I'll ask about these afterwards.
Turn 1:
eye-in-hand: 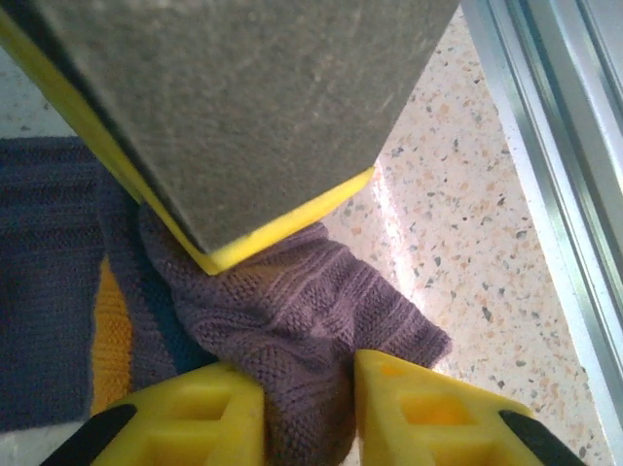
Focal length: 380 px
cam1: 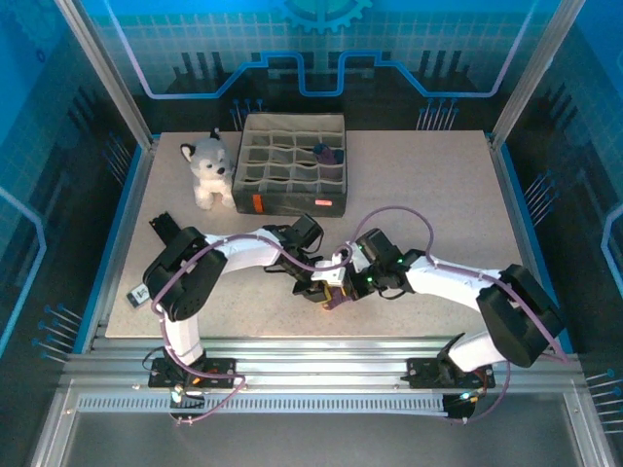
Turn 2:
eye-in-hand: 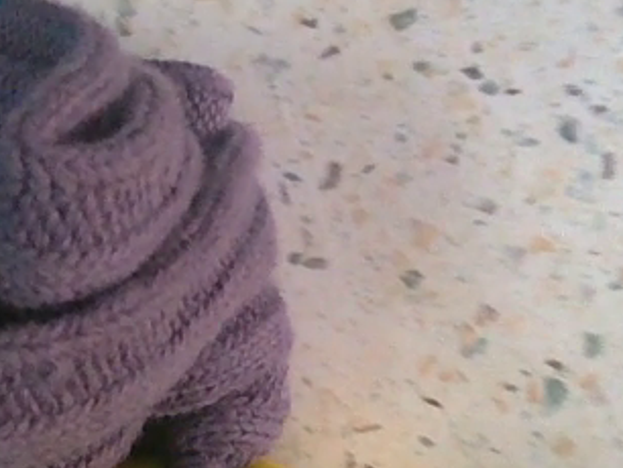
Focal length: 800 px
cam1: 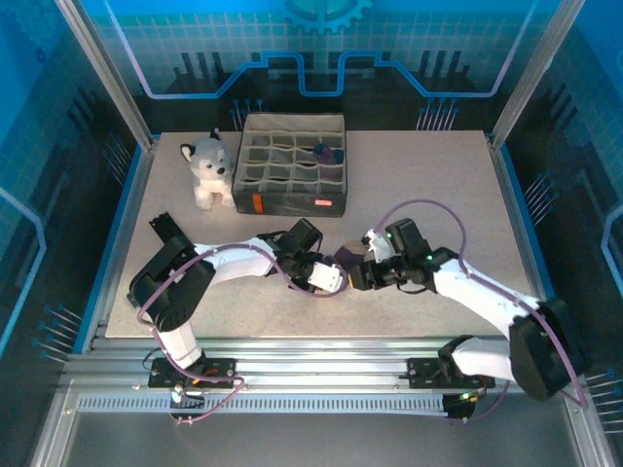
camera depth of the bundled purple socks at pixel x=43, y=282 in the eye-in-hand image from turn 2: 6.5 cm
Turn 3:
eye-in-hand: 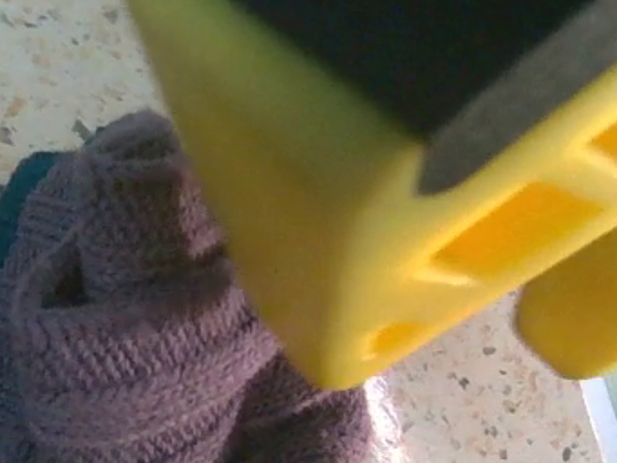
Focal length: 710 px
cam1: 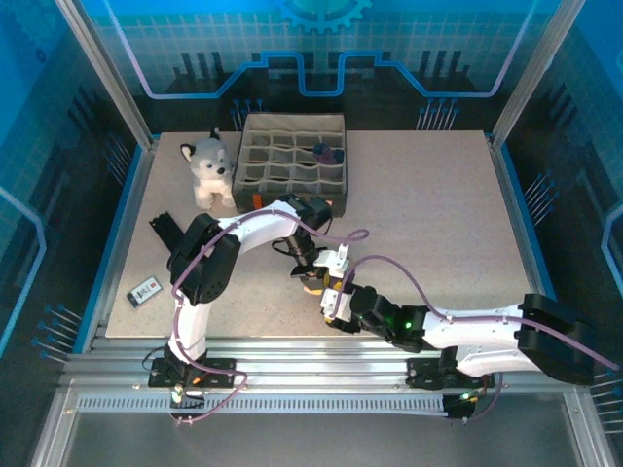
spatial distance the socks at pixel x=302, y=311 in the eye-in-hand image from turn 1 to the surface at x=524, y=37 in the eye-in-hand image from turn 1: 17.1 cm
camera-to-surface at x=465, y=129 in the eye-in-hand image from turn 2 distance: 10.7 cm
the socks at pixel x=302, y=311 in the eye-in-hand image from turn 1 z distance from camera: 7.5 cm
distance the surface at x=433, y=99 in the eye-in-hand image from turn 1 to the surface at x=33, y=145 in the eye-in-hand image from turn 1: 13.3 cm
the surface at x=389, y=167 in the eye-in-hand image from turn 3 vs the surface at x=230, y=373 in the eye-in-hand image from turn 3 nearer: the surface at x=389, y=167 in the eye-in-hand image from turn 3
